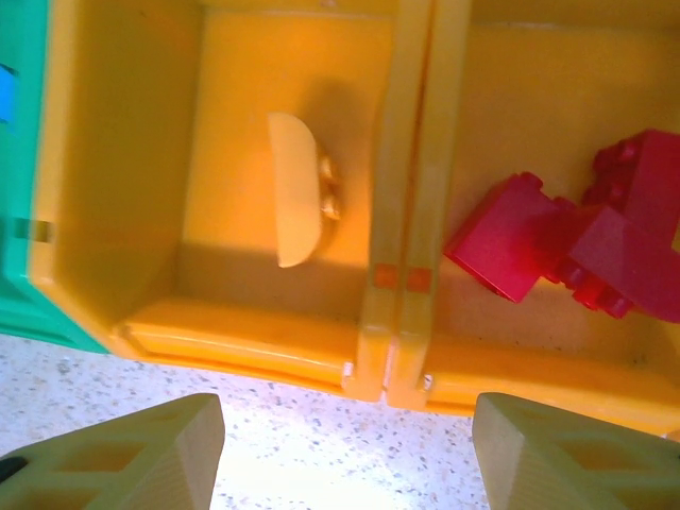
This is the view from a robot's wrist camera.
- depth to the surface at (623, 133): 0.178 m.
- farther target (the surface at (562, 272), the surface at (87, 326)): The surface at (87, 326).
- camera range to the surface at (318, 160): 0.168 m.
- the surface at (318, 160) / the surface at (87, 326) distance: 0.111 m.
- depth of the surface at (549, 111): 0.182 m.
